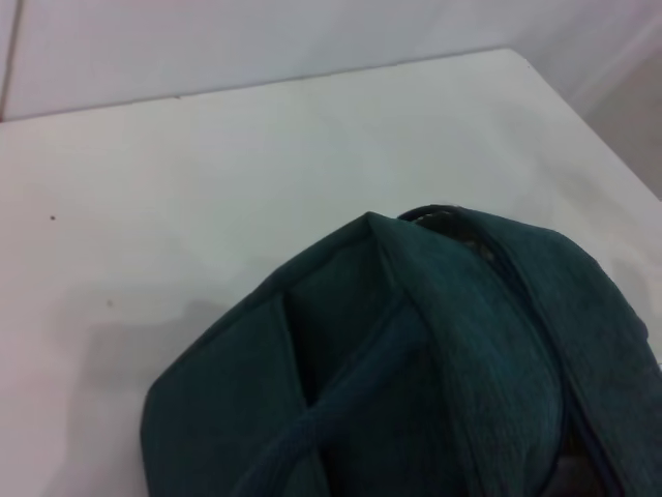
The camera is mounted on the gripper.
Depth reading at the spot at (x=74, y=444)? Use millimetres.
Answer: 278
Check which of the spot at (x=28, y=184) and the spot at (x=597, y=205) is farther from the camera.
Answer: spot at (x=597, y=205)
Say which is more distant from the camera: the spot at (x=564, y=181) or the spot at (x=49, y=62).
Answer: spot at (x=564, y=181)
Along the viewing direction, how far away is the spot at (x=350, y=133)? Use millimetres.
Answer: 511
Are the camera and the spot at (x=184, y=328) separated by more than 800 millimeters? Yes or no?
Answer: no
How far is the spot at (x=564, y=181) located from the spot at (x=74, y=444)? Use millimetres.
Answer: 528
